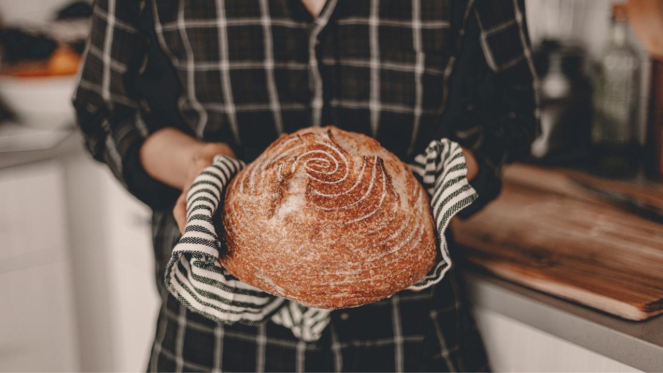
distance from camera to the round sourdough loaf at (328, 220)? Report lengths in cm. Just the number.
89.5
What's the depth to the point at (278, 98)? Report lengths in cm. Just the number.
110.5
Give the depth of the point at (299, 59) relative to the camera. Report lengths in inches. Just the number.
43.2
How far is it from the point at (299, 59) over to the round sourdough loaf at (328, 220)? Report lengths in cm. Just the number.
28.8
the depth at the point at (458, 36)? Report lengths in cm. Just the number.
110.5
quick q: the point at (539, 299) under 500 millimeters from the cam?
Nope
